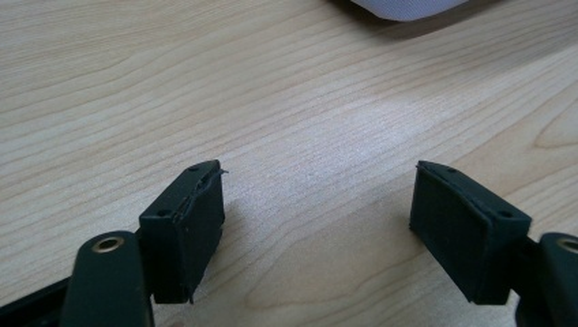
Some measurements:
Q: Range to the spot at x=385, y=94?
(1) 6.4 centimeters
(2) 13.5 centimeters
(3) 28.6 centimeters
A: (2)
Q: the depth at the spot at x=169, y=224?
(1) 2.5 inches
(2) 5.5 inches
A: (1)
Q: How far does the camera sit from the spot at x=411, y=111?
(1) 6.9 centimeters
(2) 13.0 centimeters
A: (2)
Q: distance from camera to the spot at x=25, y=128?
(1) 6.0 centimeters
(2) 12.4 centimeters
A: (2)
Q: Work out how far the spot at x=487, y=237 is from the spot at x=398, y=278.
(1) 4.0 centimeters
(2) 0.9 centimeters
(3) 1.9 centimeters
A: (1)
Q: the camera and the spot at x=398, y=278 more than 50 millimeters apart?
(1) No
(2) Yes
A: (2)
